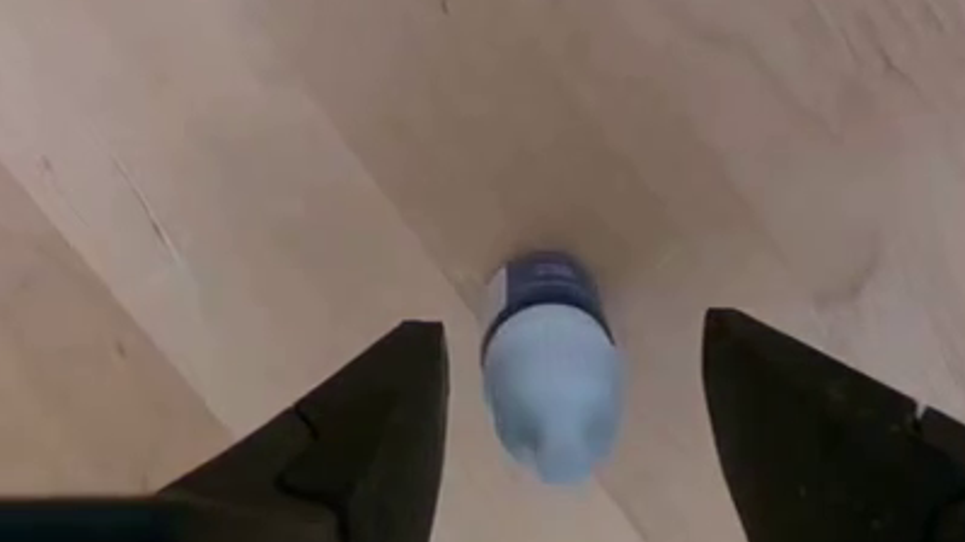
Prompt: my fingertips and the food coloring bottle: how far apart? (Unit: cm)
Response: Distance is 1.5cm.

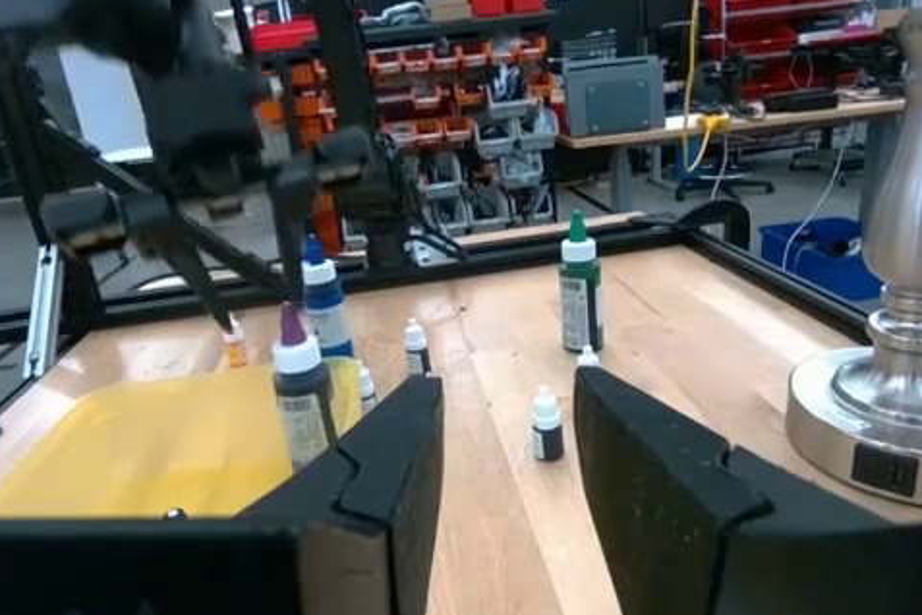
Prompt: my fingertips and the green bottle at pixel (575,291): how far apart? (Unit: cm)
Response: Distance is 41.4cm.

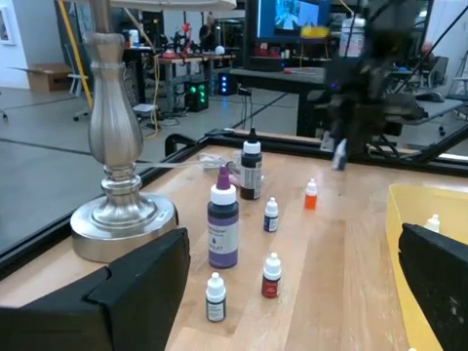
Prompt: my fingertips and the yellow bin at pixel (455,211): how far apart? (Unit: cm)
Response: Distance is 41.5cm.

